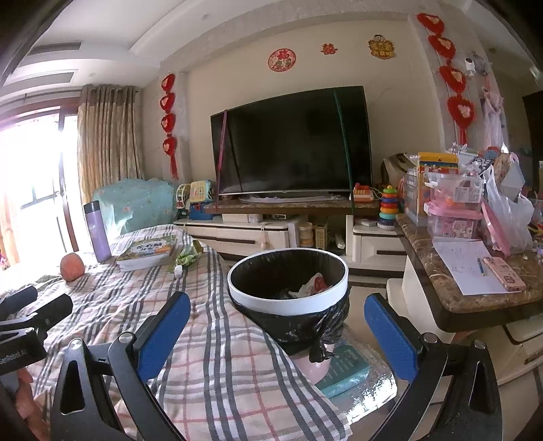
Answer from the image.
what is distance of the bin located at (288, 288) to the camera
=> 0.432m
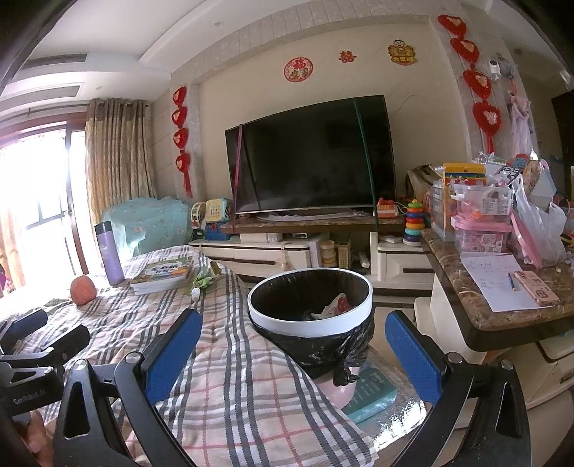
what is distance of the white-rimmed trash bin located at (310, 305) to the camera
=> 0.437m
